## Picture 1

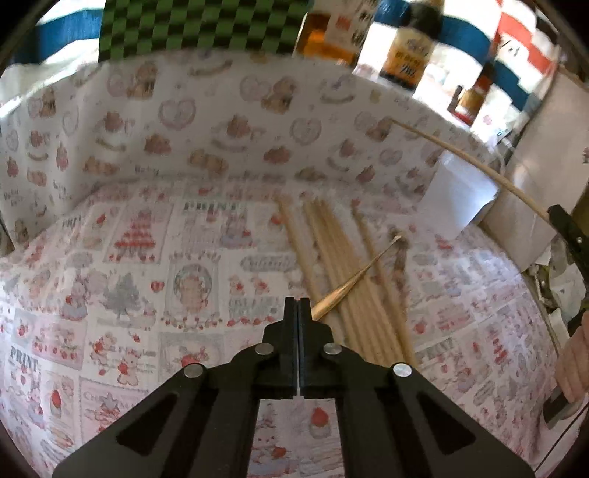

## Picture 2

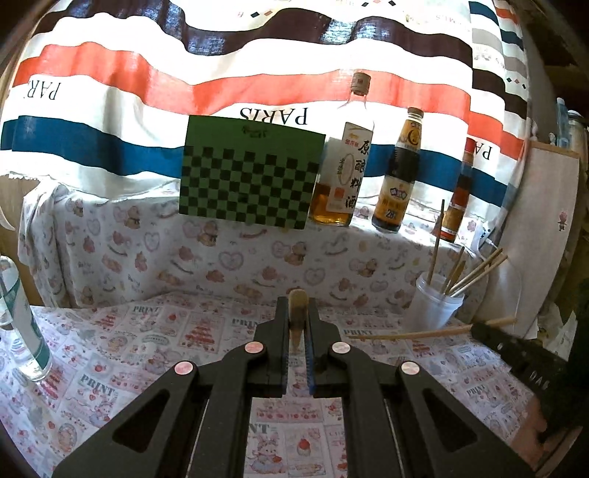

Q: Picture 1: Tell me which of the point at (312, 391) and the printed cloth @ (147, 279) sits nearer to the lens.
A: the point at (312, 391)
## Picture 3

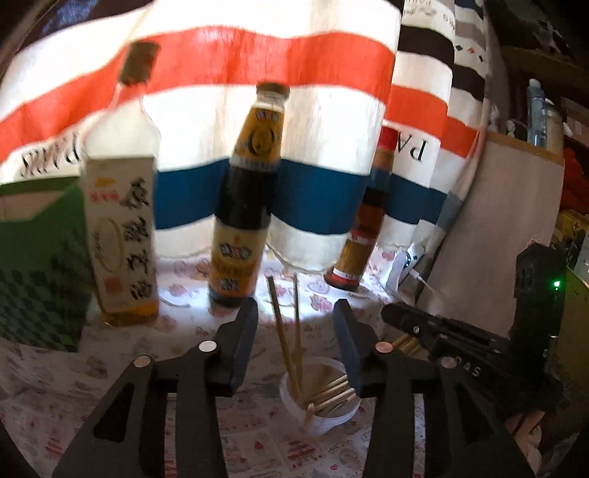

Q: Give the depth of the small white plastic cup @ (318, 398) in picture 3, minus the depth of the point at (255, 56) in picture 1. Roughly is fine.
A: 9cm
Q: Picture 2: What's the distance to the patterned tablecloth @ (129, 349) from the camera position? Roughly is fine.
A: ~21cm
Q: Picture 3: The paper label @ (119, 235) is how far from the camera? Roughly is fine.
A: ~14cm
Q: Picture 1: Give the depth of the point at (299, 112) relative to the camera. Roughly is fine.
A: ~20cm
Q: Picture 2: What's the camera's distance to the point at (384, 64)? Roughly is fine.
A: ~28cm
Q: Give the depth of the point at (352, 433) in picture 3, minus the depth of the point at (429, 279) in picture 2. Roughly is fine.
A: -8cm
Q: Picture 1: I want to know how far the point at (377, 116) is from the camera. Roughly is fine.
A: ~22cm
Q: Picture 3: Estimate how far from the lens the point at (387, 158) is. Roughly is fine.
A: ~29cm
